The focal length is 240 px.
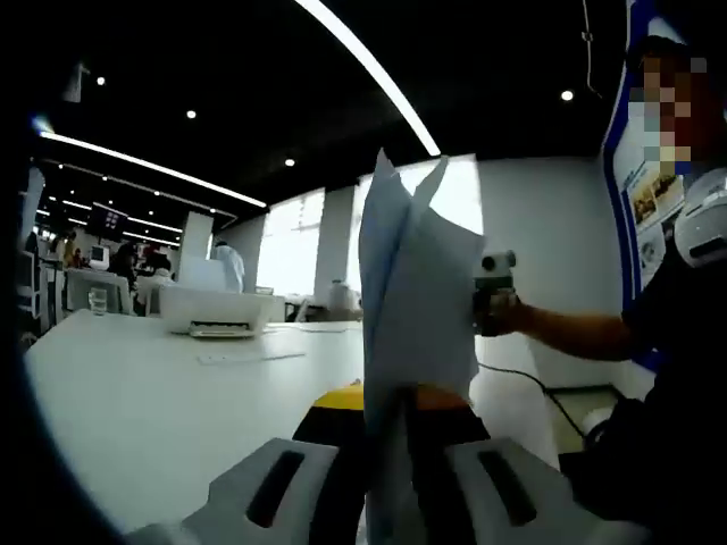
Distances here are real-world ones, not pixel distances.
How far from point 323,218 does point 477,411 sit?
11.782ft

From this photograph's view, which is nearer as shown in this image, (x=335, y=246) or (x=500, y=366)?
(x=500, y=366)

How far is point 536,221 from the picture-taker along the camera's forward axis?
2117mm

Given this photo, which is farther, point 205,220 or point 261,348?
point 205,220

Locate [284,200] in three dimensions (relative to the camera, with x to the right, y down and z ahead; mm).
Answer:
(-1922, -1395, 4149)

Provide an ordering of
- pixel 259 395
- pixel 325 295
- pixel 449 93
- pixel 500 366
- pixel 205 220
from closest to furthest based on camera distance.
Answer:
pixel 259 395 → pixel 500 366 → pixel 449 93 → pixel 325 295 → pixel 205 220

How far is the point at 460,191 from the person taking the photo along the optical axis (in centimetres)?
259.9

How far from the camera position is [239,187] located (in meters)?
3.802

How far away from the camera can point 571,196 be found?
191.5cm

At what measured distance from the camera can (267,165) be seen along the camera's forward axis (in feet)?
10.559

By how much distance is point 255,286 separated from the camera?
4.297m

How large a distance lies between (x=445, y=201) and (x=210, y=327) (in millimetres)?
2638

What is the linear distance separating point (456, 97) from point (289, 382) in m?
2.746

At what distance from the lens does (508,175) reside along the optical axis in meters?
2.331

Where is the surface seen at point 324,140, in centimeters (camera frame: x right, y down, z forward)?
(-80.8, -176.9, 276.0)

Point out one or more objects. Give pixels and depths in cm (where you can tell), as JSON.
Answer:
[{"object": "white table", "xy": [149, 409]}, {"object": "loose sheet", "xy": [250, 357], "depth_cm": 47.8}, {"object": "white printer", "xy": [215, 309], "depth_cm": 63.6}]

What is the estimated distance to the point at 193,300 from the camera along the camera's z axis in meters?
0.553

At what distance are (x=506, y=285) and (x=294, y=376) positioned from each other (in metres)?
0.419
